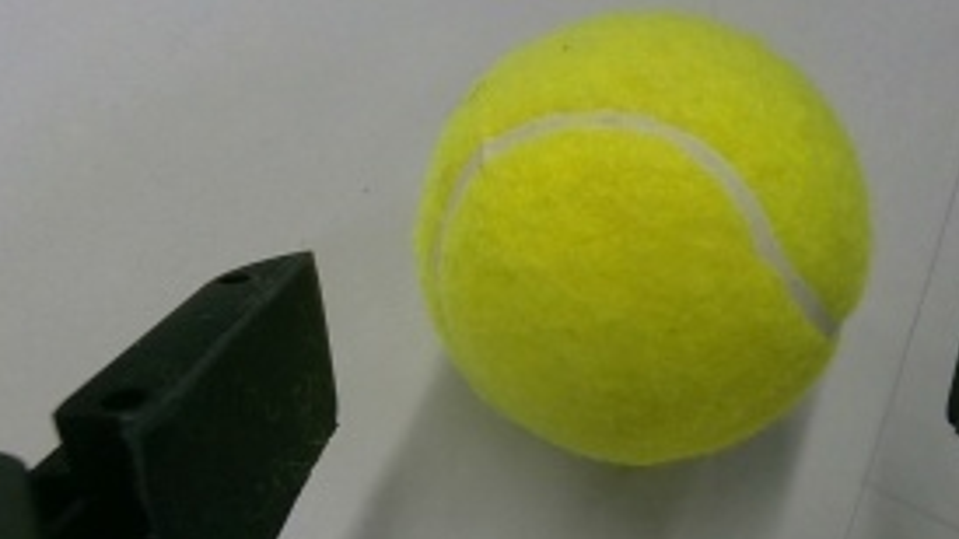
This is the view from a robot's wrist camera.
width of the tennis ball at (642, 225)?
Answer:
0.058 m
